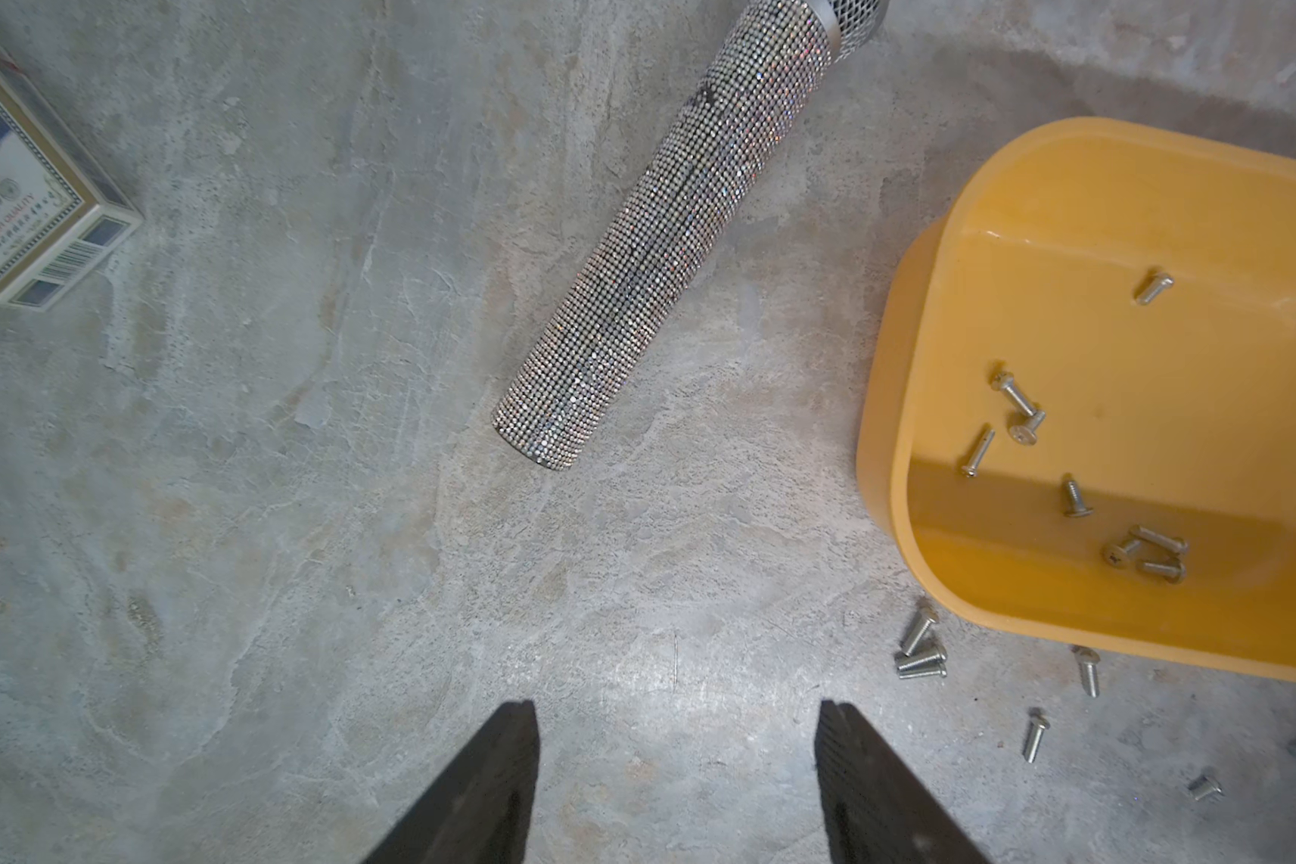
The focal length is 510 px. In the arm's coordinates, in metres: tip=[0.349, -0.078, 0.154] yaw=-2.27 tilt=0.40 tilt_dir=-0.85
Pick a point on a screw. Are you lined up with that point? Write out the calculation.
Screw: pixel (984, 439)
Spot straight below the gripper: (661, 522)
Error right in the image ≈ 0.148 m
Error up in the image ≈ 0.035 m
Image right, in the arm's axes = (cos(yaw), sin(yaw)) = (cos(-2.27), sin(-2.27)) = (-0.644, -0.765)
Image up, in the arm's axes = (-sin(yaw), cos(yaw)) = (0.765, -0.644)
Move = error right × image right + error up × image up = 0.148 × (-0.644, -0.765) + 0.035 × (0.765, -0.644) = (-0.069, -0.136) m
Goal = tip + move = (0.349, -0.078) + (-0.069, -0.136) = (0.280, -0.214) m
Distance to move = √((-0.069)² + (-0.136)²) = 0.153 m
Lined up (within 0.02 m)? 0.153 ≥ 0.02, so no
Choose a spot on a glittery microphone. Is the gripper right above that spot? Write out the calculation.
Glittery microphone: pixel (813, 14)
Spot straight below the gripper: (661, 522)
Error right in the image ≈ 0.053 m
Error up in the image ≈ 0.181 m
Image right, in the arm's axes = (cos(yaw), sin(yaw)) = (cos(-2.27), sin(-2.27)) = (-0.644, -0.765)
Image up, in the arm's axes = (-sin(yaw), cos(yaw)) = (0.765, -0.644)
Move = error right × image right + error up × image up = 0.053 × (-0.644, -0.765) + 0.181 × (0.765, -0.644) = (0.104, -0.157) m
Goal = tip + move = (0.349, -0.078) + (0.104, -0.157) = (0.453, -0.235) m
Distance to move = √(0.104² + (-0.157)²) = 0.188 m
Lined up (within 0.02 m)? 0.188 ≥ 0.02, so no
